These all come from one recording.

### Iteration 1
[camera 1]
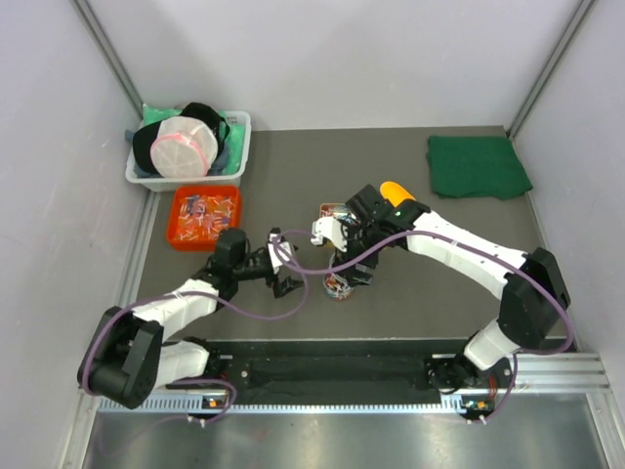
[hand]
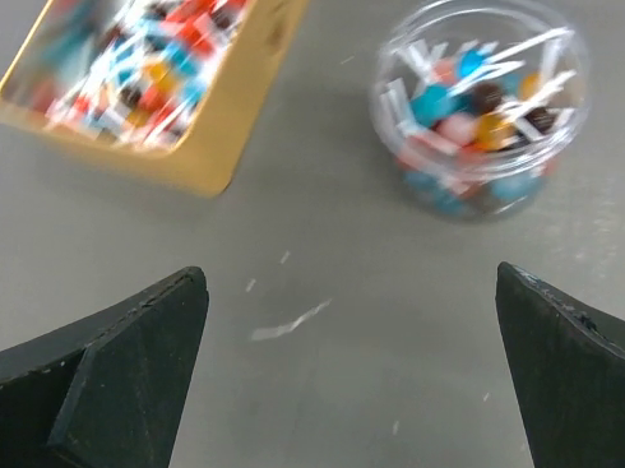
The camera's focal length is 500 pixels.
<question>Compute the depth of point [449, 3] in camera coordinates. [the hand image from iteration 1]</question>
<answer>27.1 cm</answer>

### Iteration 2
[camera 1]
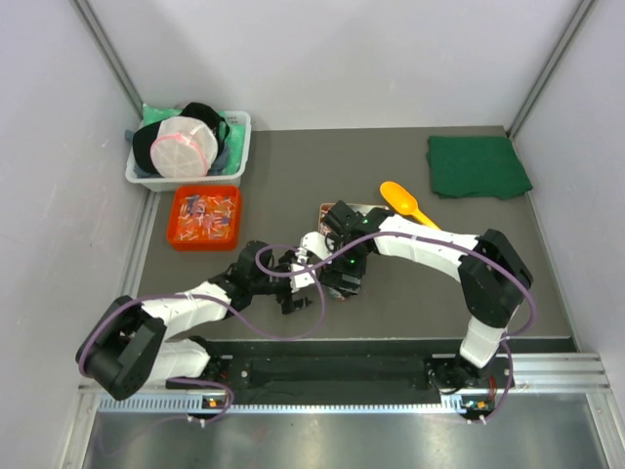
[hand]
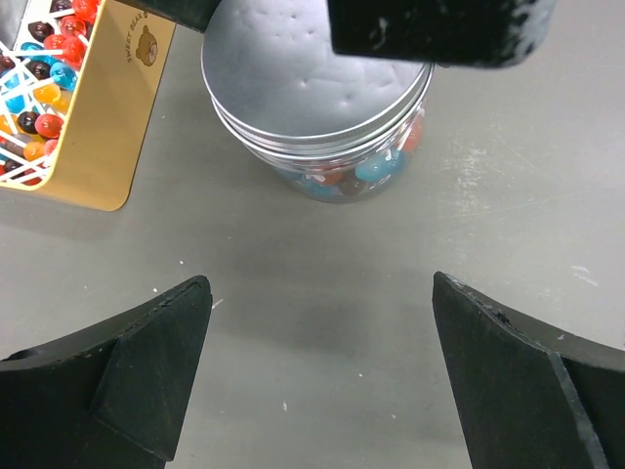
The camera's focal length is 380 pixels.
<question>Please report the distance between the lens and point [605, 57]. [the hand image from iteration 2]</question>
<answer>17.6 cm</answer>
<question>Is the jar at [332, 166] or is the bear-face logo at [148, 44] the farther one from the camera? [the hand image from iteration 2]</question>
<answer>the bear-face logo</answer>
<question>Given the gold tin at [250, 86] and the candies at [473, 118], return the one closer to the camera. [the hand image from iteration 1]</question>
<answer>the candies</answer>
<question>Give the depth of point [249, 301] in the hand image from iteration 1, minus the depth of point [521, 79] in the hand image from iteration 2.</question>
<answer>6.1 cm</answer>
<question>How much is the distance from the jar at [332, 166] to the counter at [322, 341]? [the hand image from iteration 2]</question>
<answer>8.9 cm</answer>
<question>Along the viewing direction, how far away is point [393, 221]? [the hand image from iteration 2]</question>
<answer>18.5 cm</answer>
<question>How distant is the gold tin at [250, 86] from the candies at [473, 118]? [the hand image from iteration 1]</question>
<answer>11.9 cm</answer>
